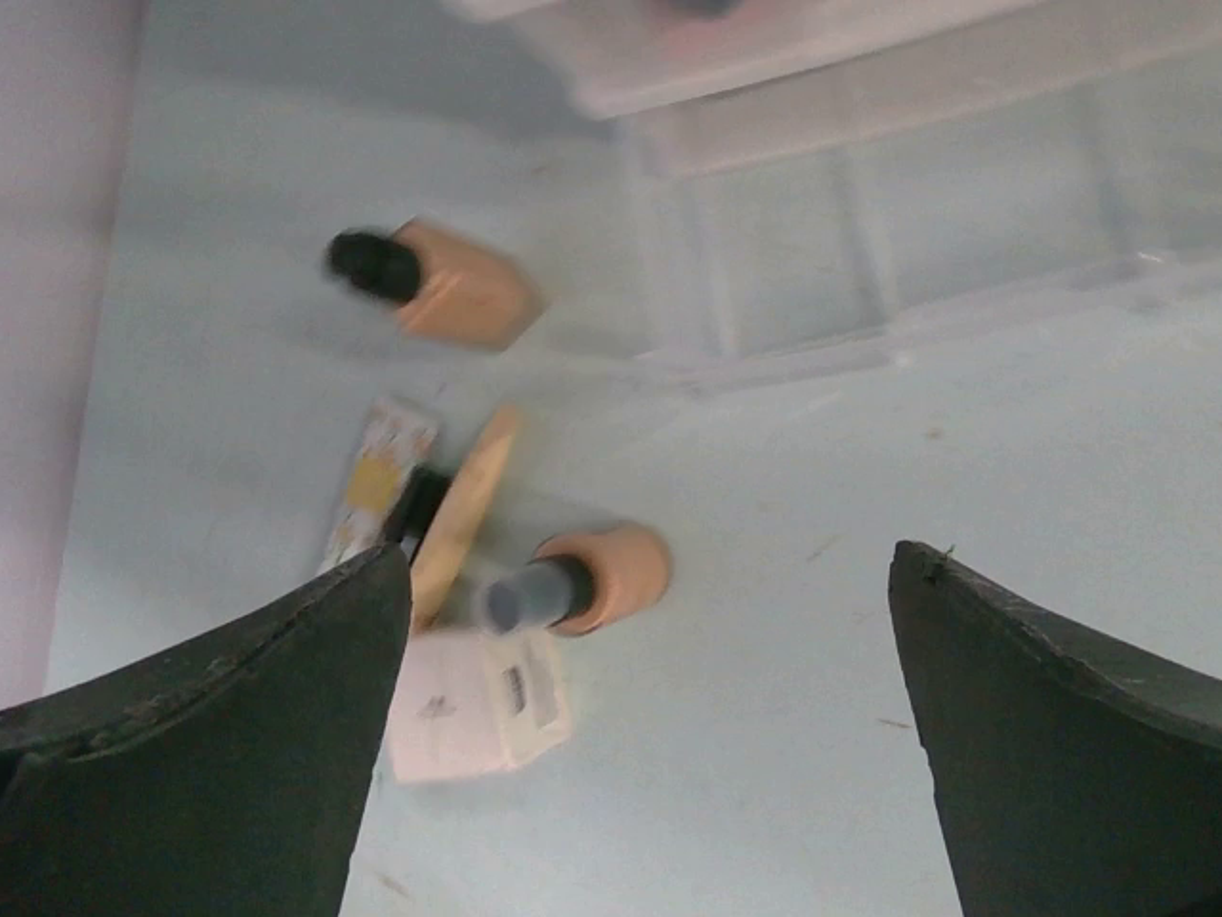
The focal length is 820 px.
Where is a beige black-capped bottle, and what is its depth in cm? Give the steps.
Pixel: (459, 289)
Opposite edges: (410, 335), (454, 233)
Size in pixels = sqrt((454 - 410)**2 + (335 - 233)**2) = 111 px
True size ~ 4.2 cm
Depth = focal length * true size / size in pixels = 820 * 4.2 / 111 = 31.0 cm
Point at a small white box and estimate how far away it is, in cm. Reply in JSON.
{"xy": [466, 702], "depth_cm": 31.0}
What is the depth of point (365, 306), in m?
0.388
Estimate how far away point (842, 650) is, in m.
0.303
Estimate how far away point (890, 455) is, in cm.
29.6
